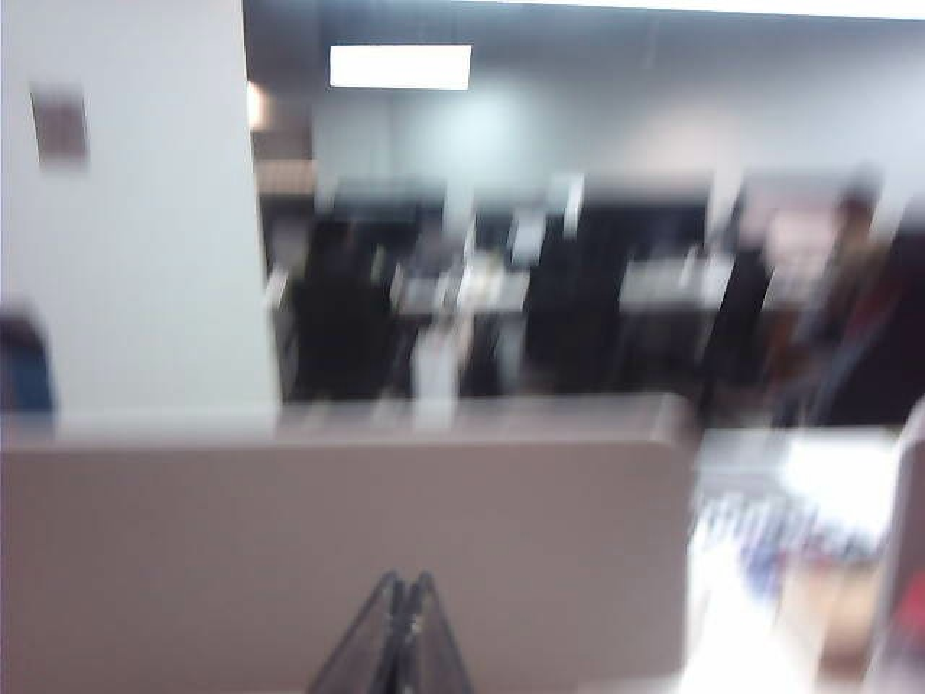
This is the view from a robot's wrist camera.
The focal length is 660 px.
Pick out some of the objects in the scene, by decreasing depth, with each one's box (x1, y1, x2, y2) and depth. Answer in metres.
rectangular ceiling light: [330, 45, 471, 90]; 4.224 m
black computer monitor: [474, 213, 513, 253]; 4.008 m
black computer monitor: [577, 200, 707, 269]; 3.751 m
black office chair: [525, 218, 578, 366]; 3.366 m
black office chair: [554, 273, 623, 395]; 3.317 m
black office chair: [293, 273, 396, 399]; 2.581 m
white desk: [697, 427, 899, 541]; 1.207 m
black office chair: [0, 311, 55, 414]; 1.084 m
beige partition panel: [3, 398, 691, 694]; 0.615 m

